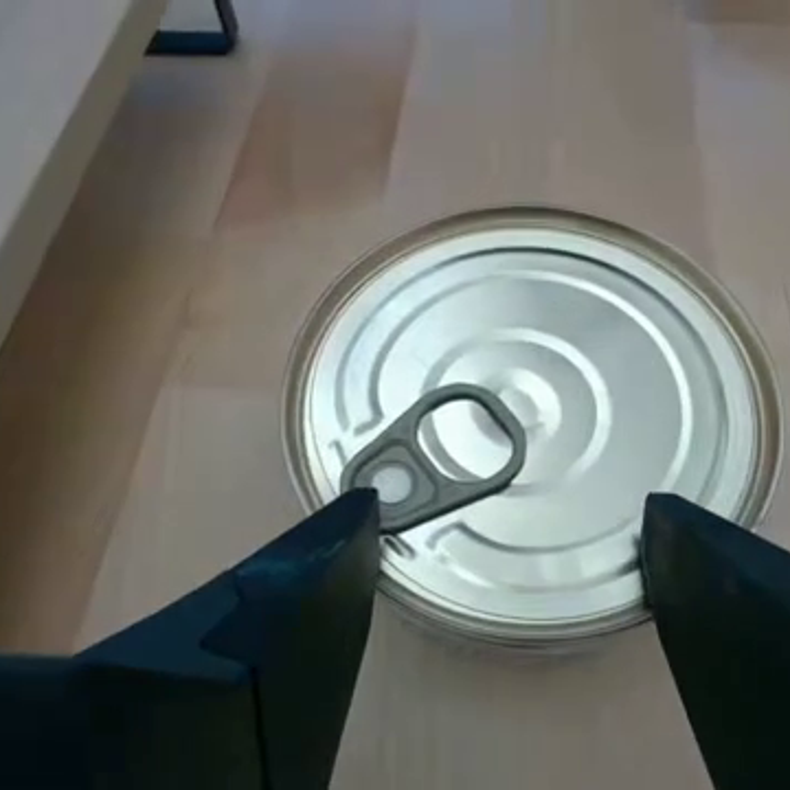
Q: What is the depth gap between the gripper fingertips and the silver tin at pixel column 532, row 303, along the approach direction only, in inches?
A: About 1.4 in along the axis.
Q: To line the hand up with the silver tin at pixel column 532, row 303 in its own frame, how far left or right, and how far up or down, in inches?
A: Move 0.2 in right and 1.1 in up.
